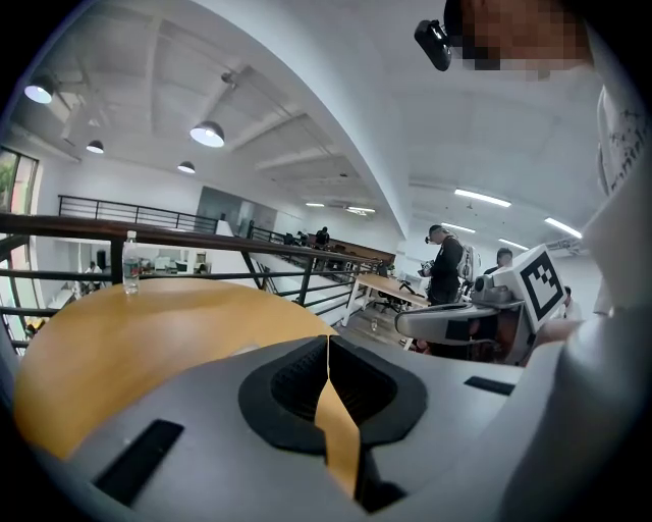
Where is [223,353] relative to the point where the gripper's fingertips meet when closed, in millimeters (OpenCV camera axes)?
(-277, 190, 213)

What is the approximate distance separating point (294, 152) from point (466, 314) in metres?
5.237

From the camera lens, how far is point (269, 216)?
6.768m

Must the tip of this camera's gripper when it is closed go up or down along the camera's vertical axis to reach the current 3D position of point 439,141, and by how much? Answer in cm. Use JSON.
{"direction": "up", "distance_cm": 237.3}

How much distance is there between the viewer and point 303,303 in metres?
1.441

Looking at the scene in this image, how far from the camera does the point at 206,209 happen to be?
4.513 metres

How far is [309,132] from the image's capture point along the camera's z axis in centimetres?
298.6

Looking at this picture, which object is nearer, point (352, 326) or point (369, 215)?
point (352, 326)

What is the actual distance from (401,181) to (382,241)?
3032mm

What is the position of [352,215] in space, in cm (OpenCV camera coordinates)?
(114.7, -194.6, 647.4)

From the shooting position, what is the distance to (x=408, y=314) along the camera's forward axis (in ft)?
0.510

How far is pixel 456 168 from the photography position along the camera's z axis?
260.0 cm

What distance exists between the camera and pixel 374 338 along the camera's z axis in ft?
6.432

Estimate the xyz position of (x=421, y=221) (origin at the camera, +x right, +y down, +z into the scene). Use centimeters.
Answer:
(385.3, -157.7, 559.6)

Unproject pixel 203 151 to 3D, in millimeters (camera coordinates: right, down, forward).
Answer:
(-4033, -3575, 3587)

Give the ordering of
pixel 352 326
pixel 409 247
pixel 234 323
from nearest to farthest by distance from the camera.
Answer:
pixel 234 323 < pixel 352 326 < pixel 409 247

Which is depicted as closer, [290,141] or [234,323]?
[234,323]

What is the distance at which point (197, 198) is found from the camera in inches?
161.14

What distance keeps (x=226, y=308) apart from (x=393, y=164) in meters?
3.238

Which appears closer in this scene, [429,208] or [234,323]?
[234,323]

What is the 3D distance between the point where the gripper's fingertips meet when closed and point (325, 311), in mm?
1956

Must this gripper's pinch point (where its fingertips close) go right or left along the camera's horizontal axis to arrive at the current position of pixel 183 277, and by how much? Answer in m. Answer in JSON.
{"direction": "left", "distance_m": 0.729}

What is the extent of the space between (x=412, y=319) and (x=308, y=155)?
504.6 centimetres

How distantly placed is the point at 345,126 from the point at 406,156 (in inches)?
109.76

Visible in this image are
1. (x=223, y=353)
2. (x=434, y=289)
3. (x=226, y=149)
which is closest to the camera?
(x=223, y=353)

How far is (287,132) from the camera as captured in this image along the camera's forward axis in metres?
3.105

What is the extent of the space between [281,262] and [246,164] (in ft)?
13.494
